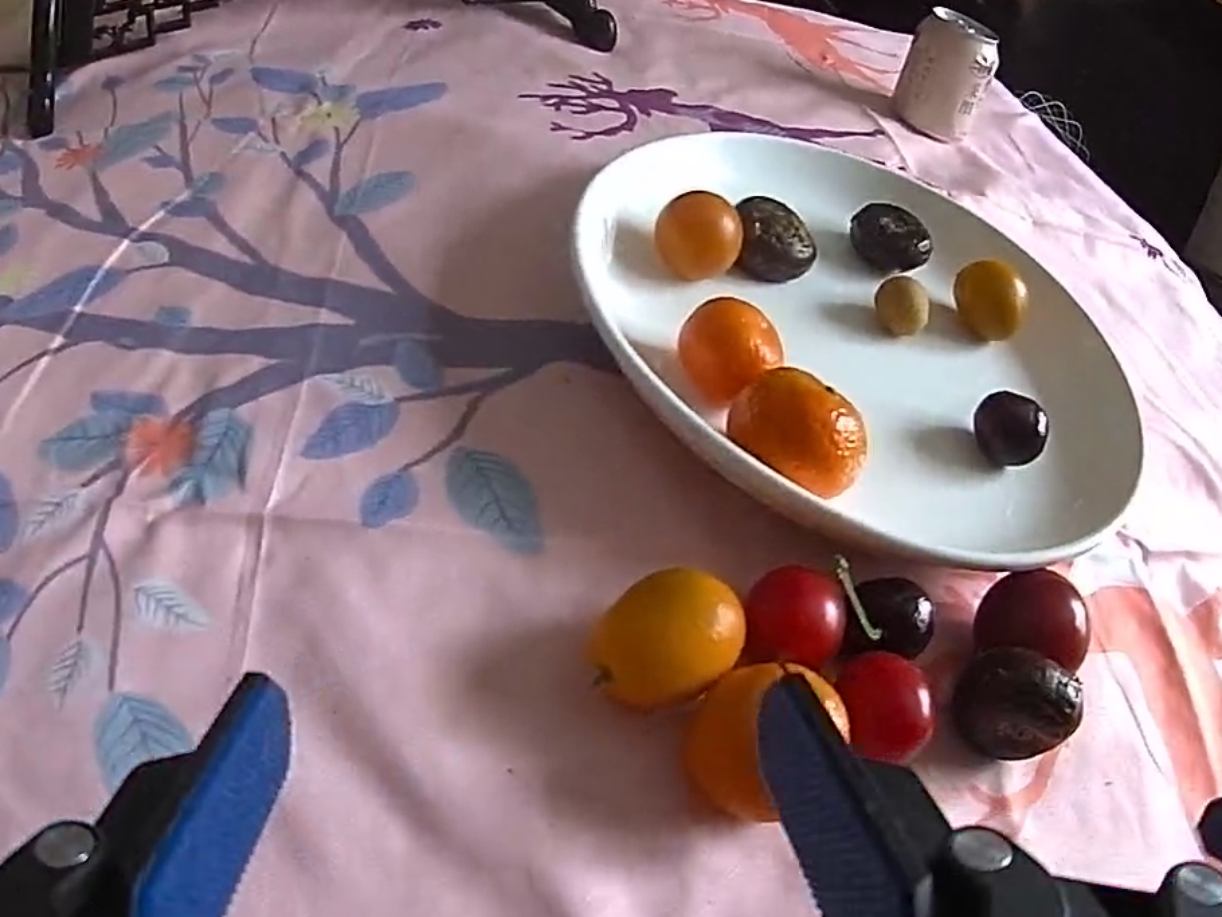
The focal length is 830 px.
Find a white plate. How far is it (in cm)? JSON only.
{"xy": [1042, 516], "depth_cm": 26.5}
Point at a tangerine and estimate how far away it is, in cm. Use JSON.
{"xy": [727, 752], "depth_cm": 18.4}
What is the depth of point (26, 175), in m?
0.36
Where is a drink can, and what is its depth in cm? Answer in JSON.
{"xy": [948, 69], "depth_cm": 47.4}
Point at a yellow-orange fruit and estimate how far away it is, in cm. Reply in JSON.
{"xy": [668, 635], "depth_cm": 20.0}
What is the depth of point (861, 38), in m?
0.65
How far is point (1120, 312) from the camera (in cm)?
39.5
